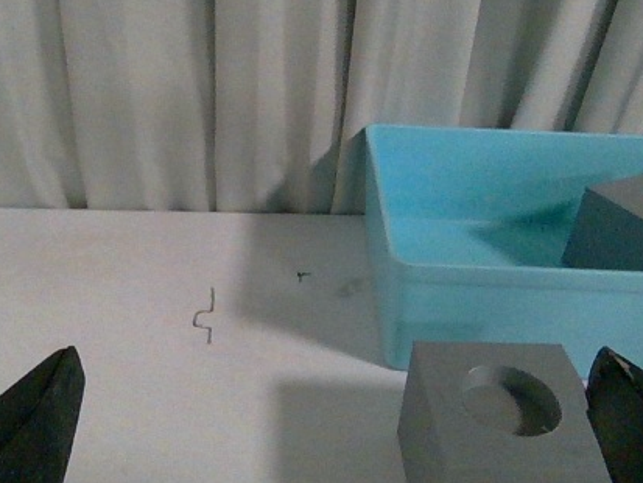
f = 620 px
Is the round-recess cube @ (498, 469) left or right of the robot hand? right
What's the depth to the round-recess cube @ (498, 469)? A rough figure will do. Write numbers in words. twelve inches
